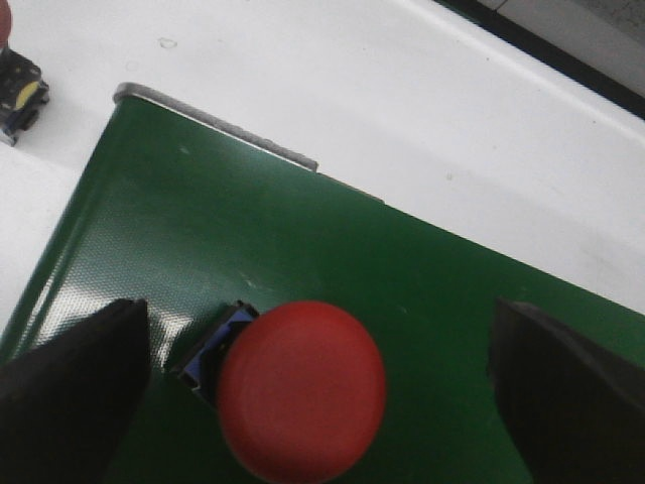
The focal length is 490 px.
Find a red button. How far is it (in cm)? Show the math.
Location: (300, 385)
Edges: (217, 392), (384, 392)
Size in the image = 384 - 217 = 167 px
Actual size ≈ 3.9 cm
Depth = focal length · actual size / size in the image = 490 · 3.9 / 167 = 11.4 cm
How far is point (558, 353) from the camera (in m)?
0.081
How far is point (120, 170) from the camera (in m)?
0.173
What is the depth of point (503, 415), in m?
0.096
